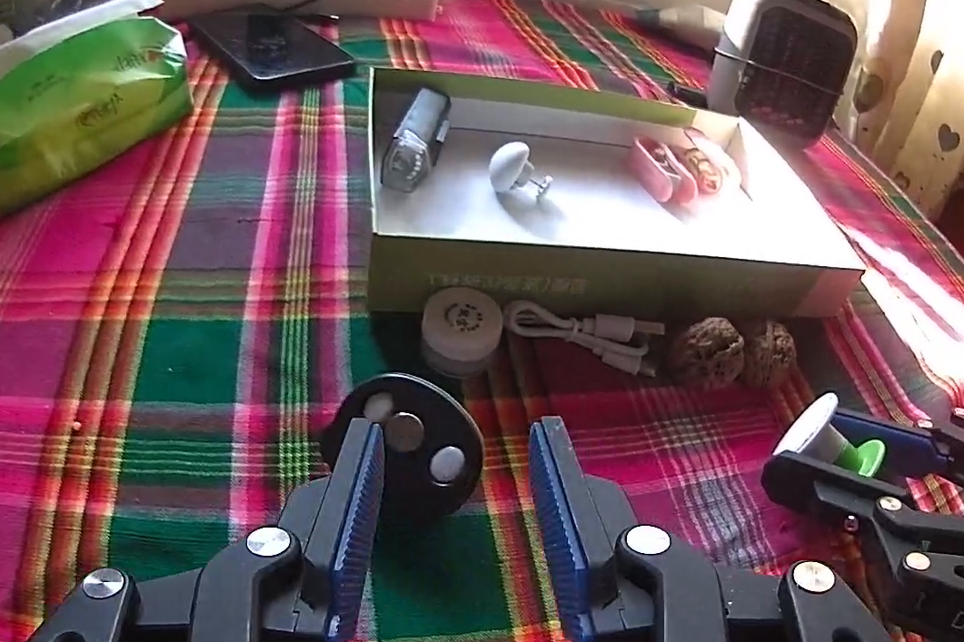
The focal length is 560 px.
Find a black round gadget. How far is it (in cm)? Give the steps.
Location: (432, 438)
Edge pixels: (352, 390), (461, 504)
Size in the image = √((461 − 352)² + (504 − 390)²) = 158 px
Actual size ≈ 4.2 cm
Distance from the camera = focal length × actual size ÷ size in the image = 560 × 4.2 ÷ 158 = 14.9 cm
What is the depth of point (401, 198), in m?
0.25
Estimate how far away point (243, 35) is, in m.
0.36
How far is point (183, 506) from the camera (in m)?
0.14
